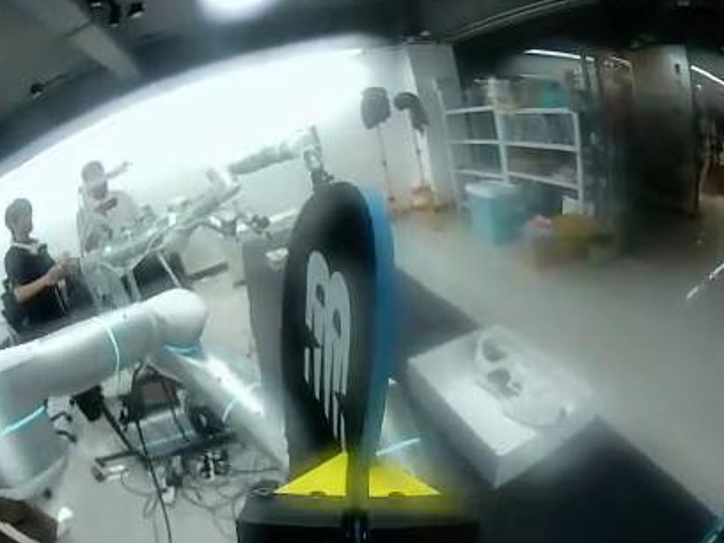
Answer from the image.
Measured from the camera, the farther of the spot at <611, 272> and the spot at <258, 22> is the spot at <258, 22>.
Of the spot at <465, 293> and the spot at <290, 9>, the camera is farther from the spot at <290, 9>.
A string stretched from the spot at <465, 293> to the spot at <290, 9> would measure 3.9 m.
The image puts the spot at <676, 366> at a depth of 1.6 m.
